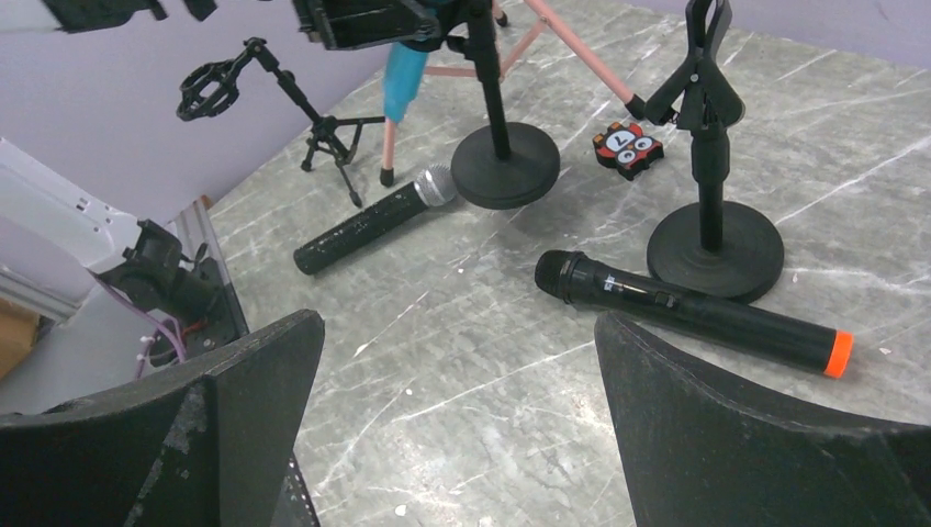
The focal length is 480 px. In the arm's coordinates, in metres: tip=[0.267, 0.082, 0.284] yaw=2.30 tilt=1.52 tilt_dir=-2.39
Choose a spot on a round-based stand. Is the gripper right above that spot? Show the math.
Round-based stand: pixel (735, 273)
Going straight down, the gripper lands at: (609, 492)
Error right in the picture ≈ 0.132 m
Error up in the picture ≈ 0.153 m
Picture right, in the arm's axes = (cos(yaw), sin(yaw)) = (cos(2.30), sin(2.30)) = (-0.666, 0.746)
Picture up, in the arm's axes = (-sin(yaw), cos(yaw)) = (-0.746, -0.666)
Move = error right · picture right + error up · picture up = 0.132 · (-0.666, 0.746) + 0.153 · (-0.746, -0.666) = (-0.202, -0.003) m
Target = tip + move = (0.267, 0.082) + (-0.202, -0.003) = (0.065, 0.079) m
Length of the move = √((-0.202)² + (-0.003)²) = 0.202 m
Lined up (within 0.02 m)? 0.202 ≥ 0.02, so no
